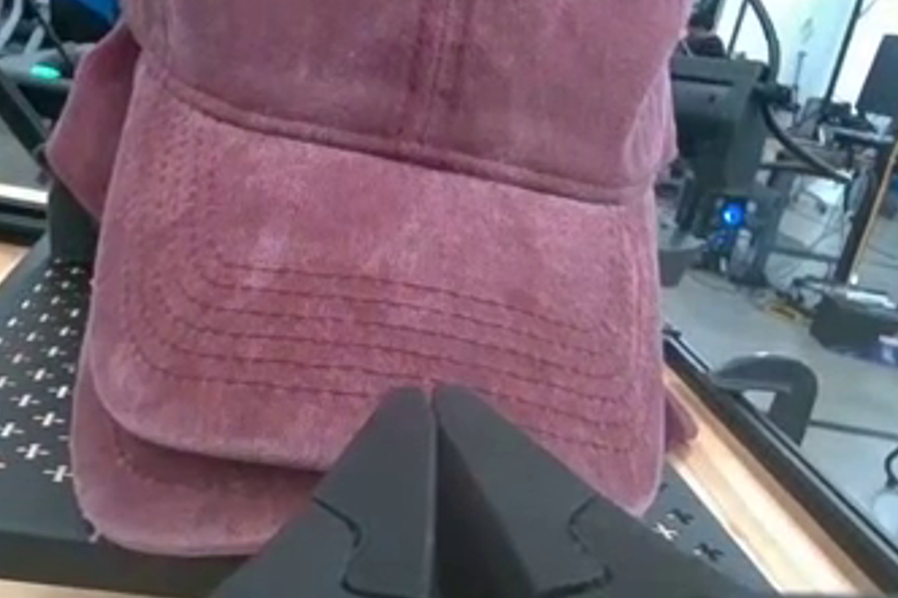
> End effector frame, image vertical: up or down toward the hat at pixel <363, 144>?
Up
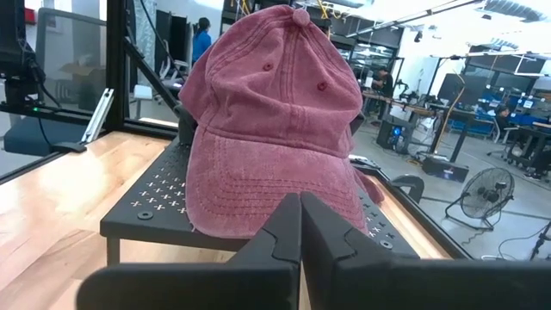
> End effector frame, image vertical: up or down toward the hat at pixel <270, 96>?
Up
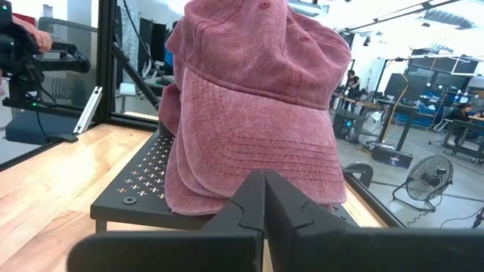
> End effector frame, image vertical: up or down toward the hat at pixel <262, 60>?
Up
